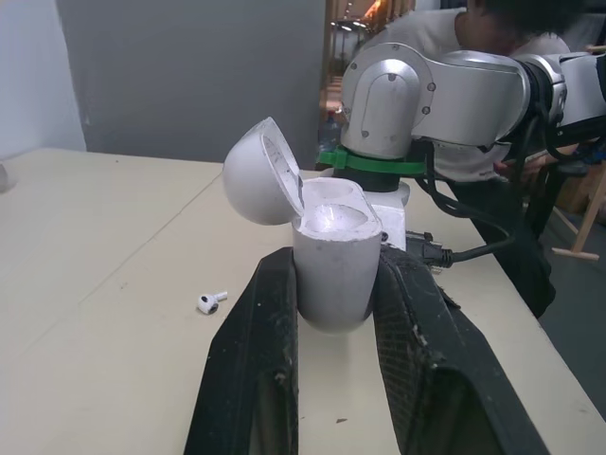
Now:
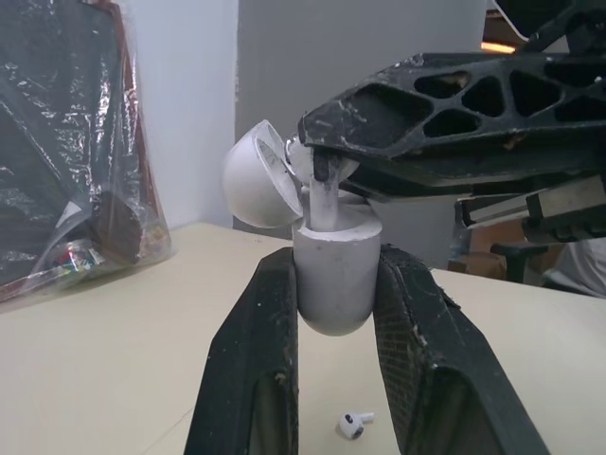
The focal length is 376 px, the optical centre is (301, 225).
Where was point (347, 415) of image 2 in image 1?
[203, 297]
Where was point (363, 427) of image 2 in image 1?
[217, 303]
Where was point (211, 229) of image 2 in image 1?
[58, 153]
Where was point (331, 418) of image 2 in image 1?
[191, 303]
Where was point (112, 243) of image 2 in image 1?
out of view
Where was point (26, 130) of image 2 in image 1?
out of view
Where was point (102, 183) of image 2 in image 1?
out of view
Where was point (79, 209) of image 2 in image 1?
out of view
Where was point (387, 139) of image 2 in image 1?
moved
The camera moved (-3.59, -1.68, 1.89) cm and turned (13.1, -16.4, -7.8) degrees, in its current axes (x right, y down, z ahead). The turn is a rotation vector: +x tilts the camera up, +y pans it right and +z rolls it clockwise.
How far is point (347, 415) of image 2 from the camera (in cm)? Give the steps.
Match in image 1: (203, 297)
Lens distortion: small
Corrected for the turn = (203, 297) rotated by (-13.1, 16.4, 7.8) degrees = (295, 380)
Parallax in x = 295 - 347 = -52 px
Pixels from centre = 295 - 301 = -6 px
Depth = (focal length * move right - pixels from centre * move ahead) / parallax = (376 * (-3.59) - (-6) * 1.89) / (-52) = (-1349.84 - (-11.34)) / (-52) = -1338.5 / (-52) = 25.7 cm
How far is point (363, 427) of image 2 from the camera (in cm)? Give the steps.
Match in image 1: (217, 303)
Lens distortion: small
Corrected for the turn = (217, 303) rotated by (-13.1, 16.4, 7.8) degrees = (308, 390)
Parallax in x = 308 - 363 = -55 px
Pixels from centre = 308 - 301 = 7 px
Depth = (focal length * move right - pixels from centre * move ahead) / parallax = (376 * (-3.59) - 7 * 1.89) / (-55) = (-1349.84 - 13.23) / (-55) = -1363.07 / (-55) = 24.8 cm
